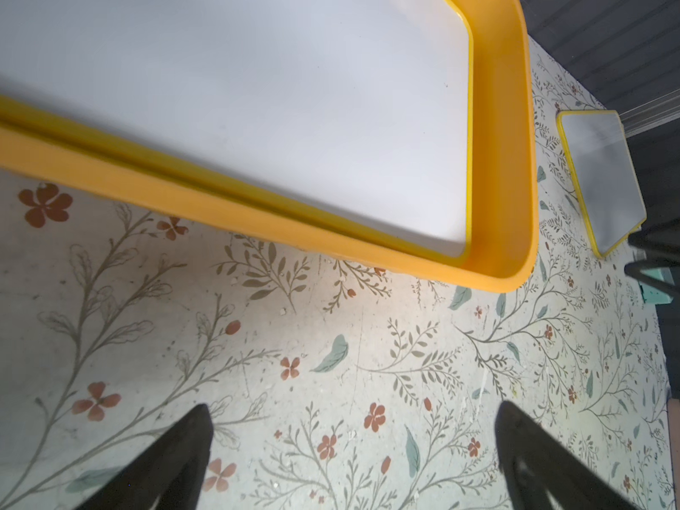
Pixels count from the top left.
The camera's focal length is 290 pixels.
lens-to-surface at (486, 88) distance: 230 mm
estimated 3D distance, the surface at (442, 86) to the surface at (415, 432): 237 mm
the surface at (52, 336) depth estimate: 119 mm
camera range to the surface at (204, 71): 130 mm
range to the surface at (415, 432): 200 mm
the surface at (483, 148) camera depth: 219 mm
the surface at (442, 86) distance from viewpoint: 212 mm
